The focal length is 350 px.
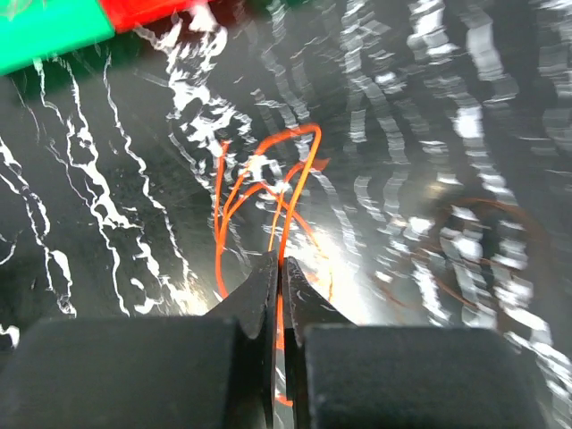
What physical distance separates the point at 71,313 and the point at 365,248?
25.6cm

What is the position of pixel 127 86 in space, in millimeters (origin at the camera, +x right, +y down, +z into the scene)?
(-135, -111, 292)

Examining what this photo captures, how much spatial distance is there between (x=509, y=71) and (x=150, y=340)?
0.379 m

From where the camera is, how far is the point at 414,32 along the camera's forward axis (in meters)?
0.306

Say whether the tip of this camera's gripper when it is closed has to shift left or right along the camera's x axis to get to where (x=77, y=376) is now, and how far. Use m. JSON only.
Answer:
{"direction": "left", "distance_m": 0.016}

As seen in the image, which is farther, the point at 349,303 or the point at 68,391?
the point at 349,303

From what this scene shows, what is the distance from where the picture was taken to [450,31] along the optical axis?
0.307 m

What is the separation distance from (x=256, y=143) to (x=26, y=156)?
0.630 ft

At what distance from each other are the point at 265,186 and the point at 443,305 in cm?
18.9

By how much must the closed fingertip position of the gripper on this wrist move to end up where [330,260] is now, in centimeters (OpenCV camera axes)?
(3.9, 1.8, 15.3)

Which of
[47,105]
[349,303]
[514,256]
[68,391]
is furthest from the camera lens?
[514,256]

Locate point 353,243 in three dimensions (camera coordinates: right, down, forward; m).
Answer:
(0.058, 0.022, 0.303)

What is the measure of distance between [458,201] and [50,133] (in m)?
0.355

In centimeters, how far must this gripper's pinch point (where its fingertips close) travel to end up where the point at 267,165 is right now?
16.4

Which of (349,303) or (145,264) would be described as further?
(145,264)

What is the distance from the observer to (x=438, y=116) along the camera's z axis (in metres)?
0.307

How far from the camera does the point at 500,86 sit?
310mm

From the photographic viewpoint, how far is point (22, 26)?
245 mm

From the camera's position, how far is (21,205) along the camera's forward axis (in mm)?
288

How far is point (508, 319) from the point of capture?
1.022ft

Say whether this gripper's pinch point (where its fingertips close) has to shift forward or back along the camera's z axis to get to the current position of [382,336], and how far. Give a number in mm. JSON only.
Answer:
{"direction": "back", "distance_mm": 109}

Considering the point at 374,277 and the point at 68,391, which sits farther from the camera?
the point at 374,277

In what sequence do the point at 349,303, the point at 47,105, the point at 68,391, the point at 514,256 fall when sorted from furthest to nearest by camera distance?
the point at 514,256
the point at 47,105
the point at 349,303
the point at 68,391

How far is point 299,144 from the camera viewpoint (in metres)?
0.300

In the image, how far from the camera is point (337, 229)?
0.993ft

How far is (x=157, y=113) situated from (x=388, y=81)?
7.92 inches

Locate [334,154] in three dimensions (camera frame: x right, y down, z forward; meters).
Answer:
(0.041, -0.055, 0.302)
